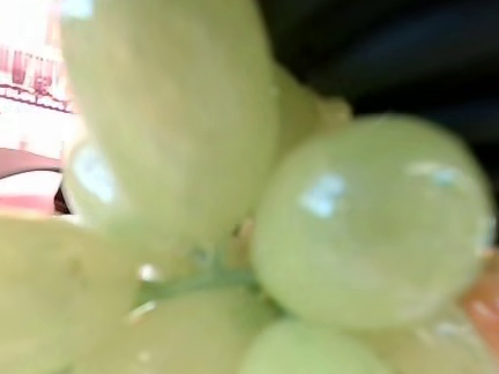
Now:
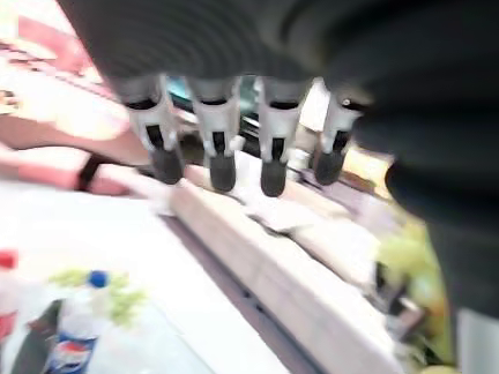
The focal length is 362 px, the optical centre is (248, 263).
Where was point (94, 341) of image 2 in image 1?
out of view
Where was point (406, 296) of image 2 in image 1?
moved
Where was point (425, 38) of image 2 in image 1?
on the gripper
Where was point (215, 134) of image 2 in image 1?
moved
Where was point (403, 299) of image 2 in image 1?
moved
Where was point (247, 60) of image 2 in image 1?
moved
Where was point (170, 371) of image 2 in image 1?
out of view
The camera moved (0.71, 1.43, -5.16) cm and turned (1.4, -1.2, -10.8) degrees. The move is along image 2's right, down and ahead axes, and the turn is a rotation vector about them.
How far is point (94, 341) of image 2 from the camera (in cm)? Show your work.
Same point in image 1: out of view, so can't triangulate
Estimated depth ≈ 57.4 cm
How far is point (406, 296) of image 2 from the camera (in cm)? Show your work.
Same point in image 1: it moved, so can't triangulate
Estimated depth ≈ 25.2 cm
